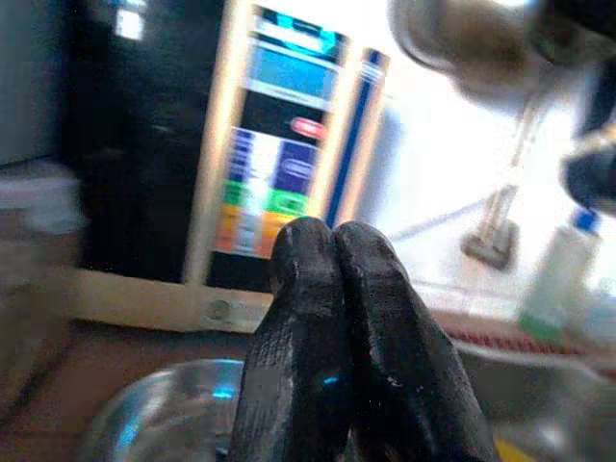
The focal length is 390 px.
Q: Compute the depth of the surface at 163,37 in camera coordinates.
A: 258 mm
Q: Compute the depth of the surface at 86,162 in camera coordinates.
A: 268 mm
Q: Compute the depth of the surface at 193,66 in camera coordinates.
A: 267 mm
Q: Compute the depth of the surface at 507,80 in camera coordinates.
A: 450 mm
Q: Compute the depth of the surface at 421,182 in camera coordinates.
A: 512 mm
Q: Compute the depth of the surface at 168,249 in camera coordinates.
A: 297 mm
